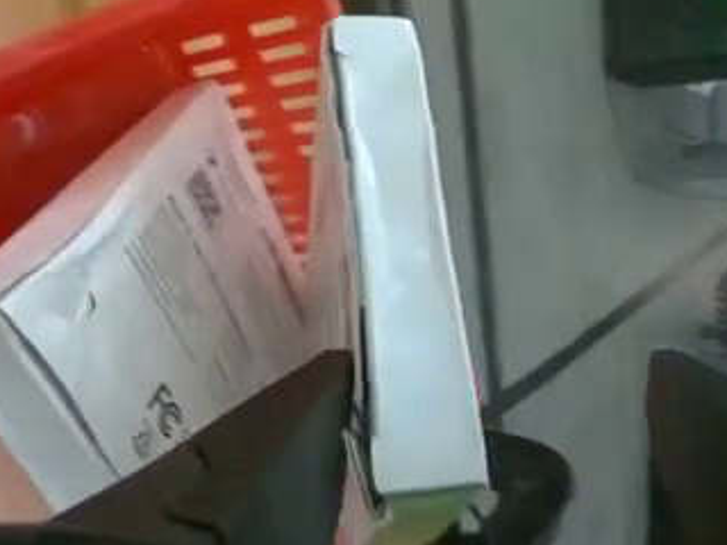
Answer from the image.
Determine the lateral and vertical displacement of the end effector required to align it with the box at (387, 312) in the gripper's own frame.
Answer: Shift 1.7 centimetres left and 1.0 centimetres up.
